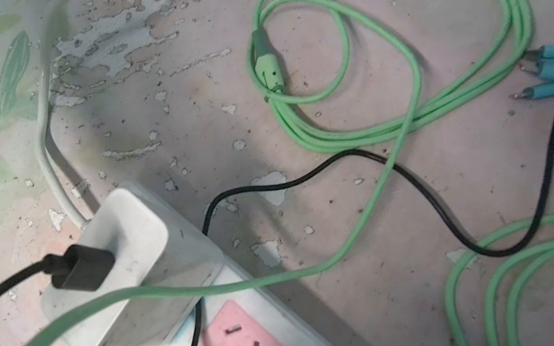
How far from the point at [368, 159] is the point at [368, 178]? Report lengths in inches. Leave out the unit.
0.4
Estimate the camera's range to the point at [422, 193]. Report lengths in inches. Leave out the unit.
8.0
What's the camera's distance to the point at [467, 65]? Report lengths in inches. Leave out the unit.
8.8
Tell me how far it is between the point at [467, 65] and the point at [422, 193]. Report lengths in inches. Leave out the unit.
2.8
How much further from the lens than the point at [253, 310] is the point at [368, 178]? Report lengths in inches. Leave out the unit.
1.8
Compute the depth of the point at [85, 143] in camera coordinates. Report lengths in inches. Leave out the unit.
9.3
Work out how far the point at [162, 183] is from the camera's viewpoint. Report lengths in inches. Leave out the unit.
8.7
